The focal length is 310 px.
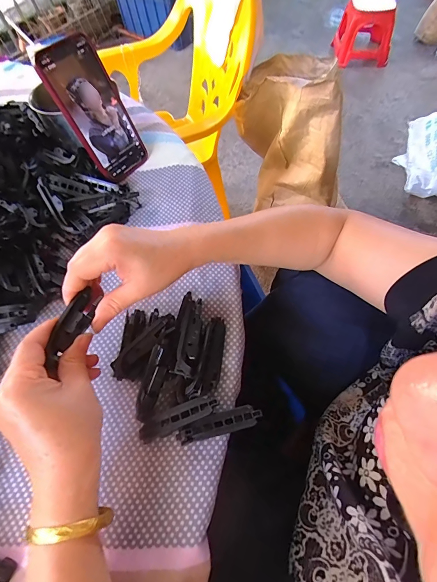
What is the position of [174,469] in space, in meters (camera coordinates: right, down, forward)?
(-0.038, 0.157, 0.278)

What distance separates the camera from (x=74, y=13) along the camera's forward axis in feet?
4.966

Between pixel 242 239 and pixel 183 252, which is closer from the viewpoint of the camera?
pixel 183 252

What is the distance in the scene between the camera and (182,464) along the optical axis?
281 mm

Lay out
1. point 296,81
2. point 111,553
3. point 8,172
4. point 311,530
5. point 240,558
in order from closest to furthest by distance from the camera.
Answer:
point 111,553, point 311,530, point 240,558, point 8,172, point 296,81

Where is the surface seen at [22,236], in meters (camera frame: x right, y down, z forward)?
(-0.225, -0.062, 0.362)

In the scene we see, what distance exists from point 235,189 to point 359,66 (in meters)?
1.217

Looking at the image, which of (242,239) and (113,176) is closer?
(242,239)

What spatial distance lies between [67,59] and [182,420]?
40.6cm

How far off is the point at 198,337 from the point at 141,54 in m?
0.933

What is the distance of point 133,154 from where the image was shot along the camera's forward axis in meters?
0.444

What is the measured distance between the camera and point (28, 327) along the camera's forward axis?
352mm

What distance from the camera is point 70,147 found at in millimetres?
438

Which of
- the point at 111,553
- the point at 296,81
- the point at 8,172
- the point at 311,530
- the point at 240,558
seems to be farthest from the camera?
the point at 296,81

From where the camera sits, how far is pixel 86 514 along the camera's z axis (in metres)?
0.210

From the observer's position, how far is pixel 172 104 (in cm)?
150.4

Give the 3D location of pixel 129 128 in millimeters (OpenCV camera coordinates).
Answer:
(-121, -222, 427)

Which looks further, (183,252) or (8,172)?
(8,172)

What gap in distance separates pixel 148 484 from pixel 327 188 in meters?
0.901

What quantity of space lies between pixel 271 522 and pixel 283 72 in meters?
0.968

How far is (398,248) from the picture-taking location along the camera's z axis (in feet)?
1.002

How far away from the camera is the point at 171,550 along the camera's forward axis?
0.252 metres

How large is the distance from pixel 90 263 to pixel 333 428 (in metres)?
0.315
